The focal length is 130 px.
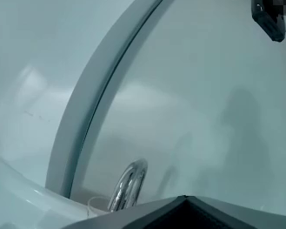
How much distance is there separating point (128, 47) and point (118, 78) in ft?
0.528

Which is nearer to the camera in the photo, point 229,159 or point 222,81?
point 229,159

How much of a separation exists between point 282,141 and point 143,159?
93.1 centimetres

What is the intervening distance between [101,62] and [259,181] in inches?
40.01

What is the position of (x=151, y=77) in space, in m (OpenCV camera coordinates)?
(0.034, -0.165, 0.586)

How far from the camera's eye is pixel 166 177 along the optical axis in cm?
50.9

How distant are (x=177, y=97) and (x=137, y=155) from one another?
29.8 cm

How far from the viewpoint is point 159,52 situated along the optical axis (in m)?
0.610

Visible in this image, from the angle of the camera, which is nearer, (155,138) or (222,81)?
(155,138)

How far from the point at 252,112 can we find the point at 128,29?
0.780 m

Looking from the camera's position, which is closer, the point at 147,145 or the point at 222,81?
the point at 147,145

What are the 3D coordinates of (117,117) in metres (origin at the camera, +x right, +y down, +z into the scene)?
(-0.102, 0.010, 0.553)

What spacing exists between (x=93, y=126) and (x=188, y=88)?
43.9 cm

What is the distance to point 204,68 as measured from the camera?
1.980ft

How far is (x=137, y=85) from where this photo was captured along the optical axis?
57.8cm

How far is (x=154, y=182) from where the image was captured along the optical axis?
506 millimetres

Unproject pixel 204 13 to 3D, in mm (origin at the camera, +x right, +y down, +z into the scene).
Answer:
(333, -654, 678)

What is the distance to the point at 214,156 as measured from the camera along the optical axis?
0.526 metres

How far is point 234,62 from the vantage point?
24.49 inches

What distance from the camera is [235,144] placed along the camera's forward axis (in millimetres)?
538

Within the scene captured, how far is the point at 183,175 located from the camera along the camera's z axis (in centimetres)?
51.1
